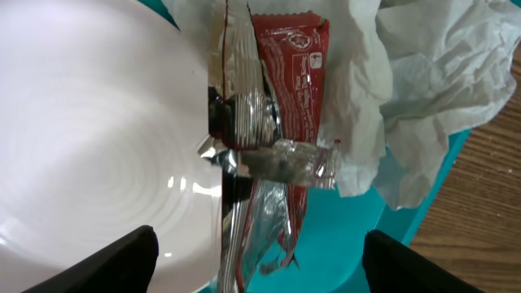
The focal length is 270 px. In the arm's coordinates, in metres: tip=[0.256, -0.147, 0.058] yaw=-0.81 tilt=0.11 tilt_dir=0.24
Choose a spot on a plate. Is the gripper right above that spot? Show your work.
Plate: pixel (106, 174)
Where the gripper would land: (257, 224)
Error right in the image ≈ -0.083 m
Error up in the image ≈ -0.002 m
Image right, in the arm's axes = (cos(yaw), sin(yaw)) = (cos(-0.81), sin(-0.81)) = (0.689, -0.724)
Image up, in the arm's axes = (-sin(yaw), cos(yaw)) = (0.724, 0.689)
Move = error right * image right + error up * image up = -0.083 * (0.689, -0.724) + (-0.002) * (0.724, 0.689) = (-0.059, 0.059) m
Goal = tip + move = (0.256, -0.147) + (-0.059, 0.059) = (0.197, -0.088) m
Distance to move = sqrt((-0.059)^2 + 0.059^2) = 0.083 m
Lined up (within 0.02 m)? 0.083 >= 0.02, so no
